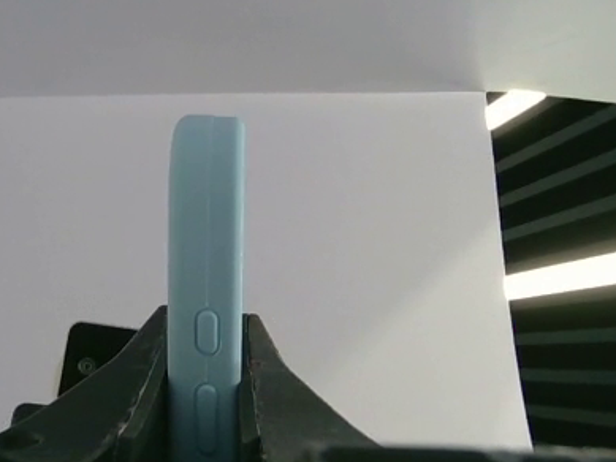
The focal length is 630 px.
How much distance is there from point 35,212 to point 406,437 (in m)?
0.58

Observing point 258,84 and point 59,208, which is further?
point 258,84

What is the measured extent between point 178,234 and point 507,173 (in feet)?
9.95

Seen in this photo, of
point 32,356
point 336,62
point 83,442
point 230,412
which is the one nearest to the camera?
point 83,442

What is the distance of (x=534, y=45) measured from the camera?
837mm

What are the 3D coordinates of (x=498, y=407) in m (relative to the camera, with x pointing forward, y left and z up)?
(0.931, -0.273, -0.256)

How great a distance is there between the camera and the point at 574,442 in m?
2.63

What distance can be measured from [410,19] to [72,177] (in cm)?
46.0

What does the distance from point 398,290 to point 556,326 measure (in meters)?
2.00

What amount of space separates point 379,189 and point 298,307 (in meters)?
0.22

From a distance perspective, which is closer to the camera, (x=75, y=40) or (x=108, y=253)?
(x=75, y=40)

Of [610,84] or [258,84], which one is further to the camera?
[610,84]

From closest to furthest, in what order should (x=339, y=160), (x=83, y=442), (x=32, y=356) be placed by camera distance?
1. (x=83, y=442)
2. (x=32, y=356)
3. (x=339, y=160)

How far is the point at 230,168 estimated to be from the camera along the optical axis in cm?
10.0

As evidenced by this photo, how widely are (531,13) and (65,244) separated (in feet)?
2.04

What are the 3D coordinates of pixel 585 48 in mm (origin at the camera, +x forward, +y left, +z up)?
(857, -355, 236)

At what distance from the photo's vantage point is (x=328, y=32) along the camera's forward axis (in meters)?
0.73

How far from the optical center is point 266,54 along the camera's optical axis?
0.77 meters

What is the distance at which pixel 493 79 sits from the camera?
934mm

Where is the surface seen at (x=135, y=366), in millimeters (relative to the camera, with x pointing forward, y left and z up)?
(101, 29, -23)

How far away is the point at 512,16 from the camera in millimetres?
755

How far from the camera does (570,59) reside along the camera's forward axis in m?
0.89

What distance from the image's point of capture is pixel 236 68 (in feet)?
2.60
